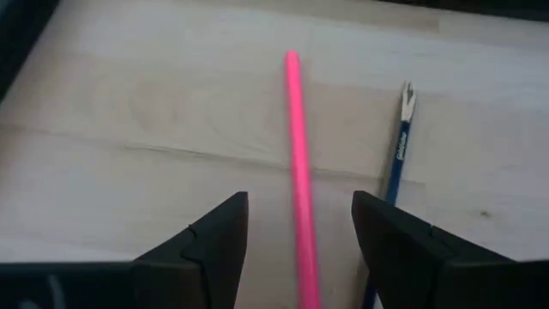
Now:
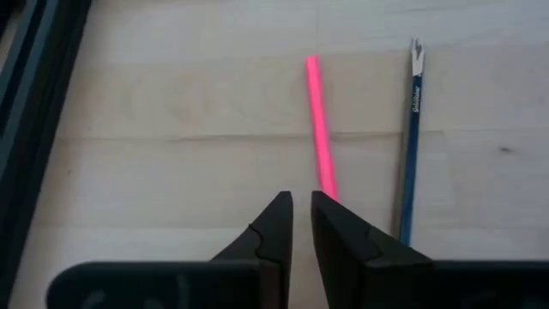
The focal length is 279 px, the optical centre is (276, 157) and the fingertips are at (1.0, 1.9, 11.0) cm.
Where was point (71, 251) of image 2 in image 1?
out of view
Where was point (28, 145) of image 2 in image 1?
out of view
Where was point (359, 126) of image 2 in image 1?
[339, 164]
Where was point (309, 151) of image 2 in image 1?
[281, 182]
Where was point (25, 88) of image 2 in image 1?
out of view
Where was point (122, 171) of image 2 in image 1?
[63, 173]
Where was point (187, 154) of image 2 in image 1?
[142, 165]
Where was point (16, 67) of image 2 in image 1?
out of view
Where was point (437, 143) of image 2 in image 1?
[416, 195]
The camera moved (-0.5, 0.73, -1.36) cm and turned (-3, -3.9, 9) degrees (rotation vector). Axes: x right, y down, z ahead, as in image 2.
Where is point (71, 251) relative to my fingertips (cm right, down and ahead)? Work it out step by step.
Match in image 1: out of view, so can't triangulate
Depth by eye: about 13.6 cm
Right of the camera: about -10.2 cm
Down from the camera: about 4.7 cm
Offset = (right, down, depth) - fingertips = (-10.2, 4.7, 13.6) - (1.0, 1.9, 11.0) = (-11.2, 2.8, 2.6) cm
Between the fingers? no
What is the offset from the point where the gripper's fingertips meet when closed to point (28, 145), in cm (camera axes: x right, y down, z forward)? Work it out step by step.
Match in image 1: out of view, so can't triangulate
Depth by eye: about 14.4 cm
Right of the camera: about -13.0 cm
Down from the camera: about -0.6 cm
Offset = (right, down, depth) - fingertips = (-13.0, -0.6, 14.4) - (1.0, 1.9, 11.0) = (-14.0, -2.5, 3.4) cm
Between the fingers? no
